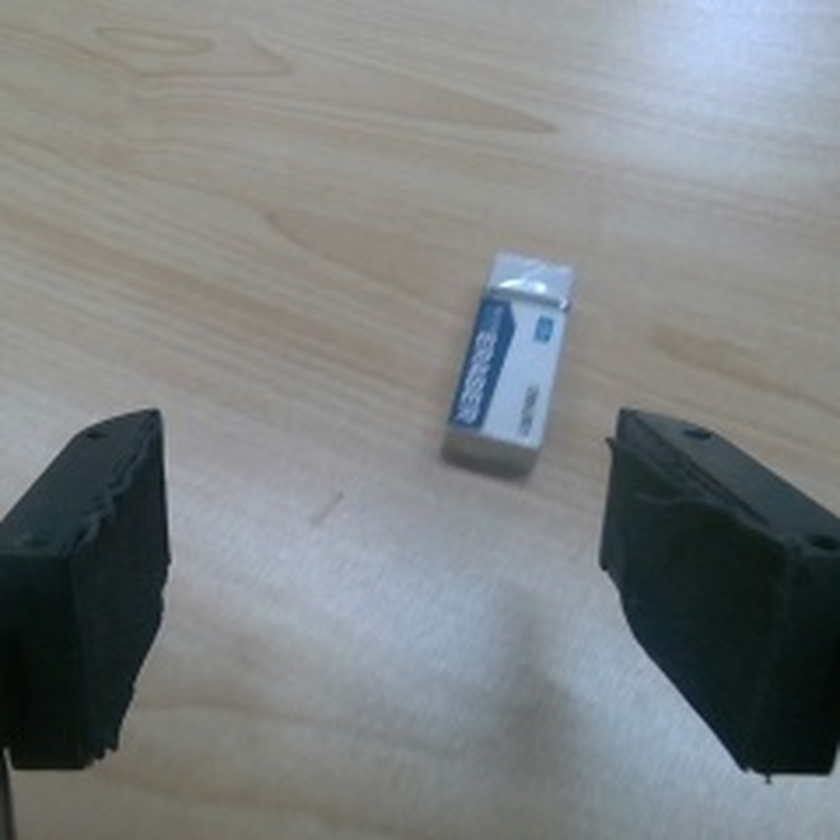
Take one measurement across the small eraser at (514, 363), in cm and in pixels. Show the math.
Real size ≈ 1.7 cm
Opposite edges: (465, 351), (553, 373)
Apparent size = √((553 - 465)² + (373 - 351)²) = 91 px
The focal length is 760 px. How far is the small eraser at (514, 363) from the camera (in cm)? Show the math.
Distance = focal length · real size / apparent size = 760 · 1.7 / 91 = 14.2 cm
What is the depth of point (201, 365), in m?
0.162
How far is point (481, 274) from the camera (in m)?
0.169
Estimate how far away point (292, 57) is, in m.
0.207
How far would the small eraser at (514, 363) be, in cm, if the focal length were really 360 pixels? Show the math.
Distance = focal length · real size / apparent size = 360 · 1.7 / 91 = 6.7 cm
